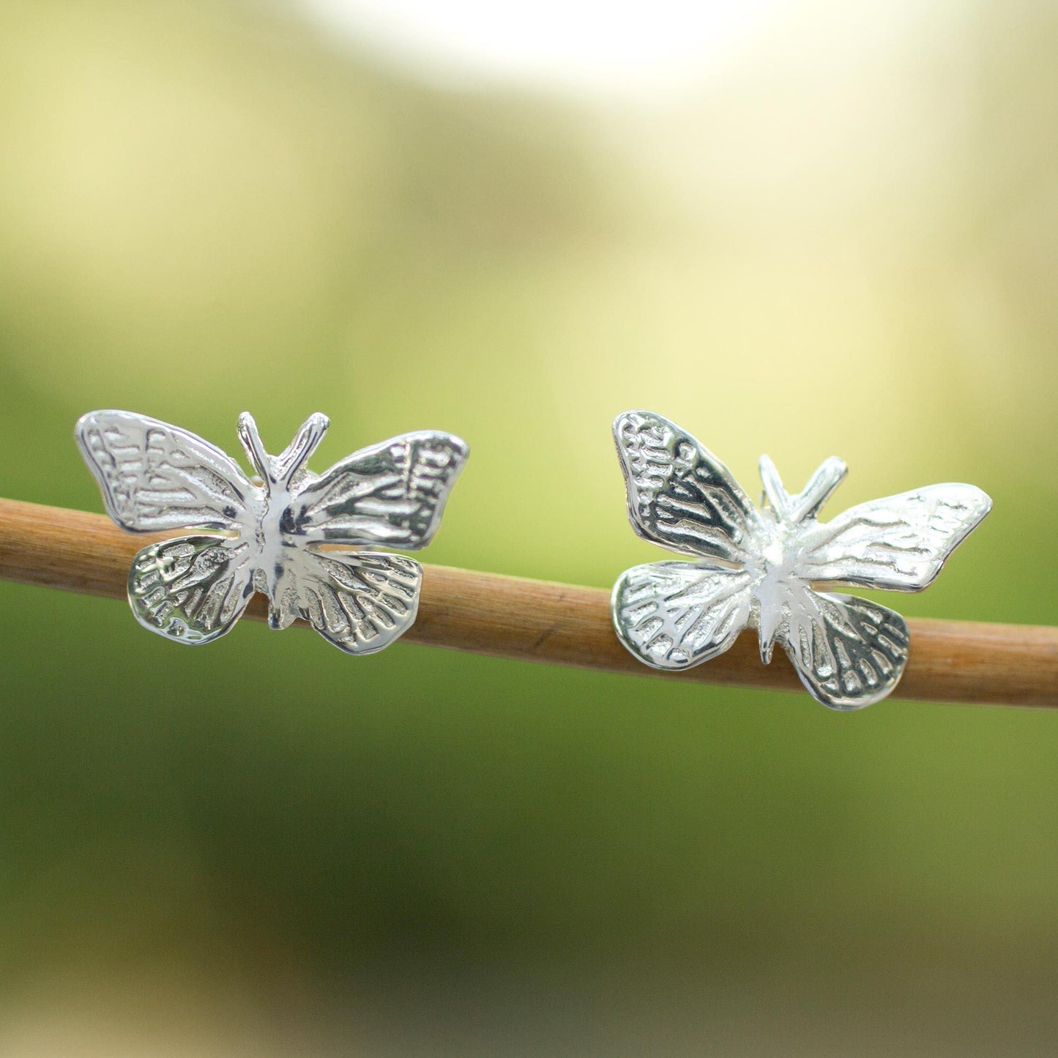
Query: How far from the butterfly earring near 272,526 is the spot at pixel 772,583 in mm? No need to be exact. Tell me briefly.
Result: Looks like 19 mm.
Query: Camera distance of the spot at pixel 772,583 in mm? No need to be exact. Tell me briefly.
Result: 57 mm from the camera.
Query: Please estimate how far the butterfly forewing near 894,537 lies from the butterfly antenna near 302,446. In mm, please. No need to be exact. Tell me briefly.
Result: About 23 mm.
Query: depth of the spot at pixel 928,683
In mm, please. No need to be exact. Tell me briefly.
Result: 59 mm from the camera.
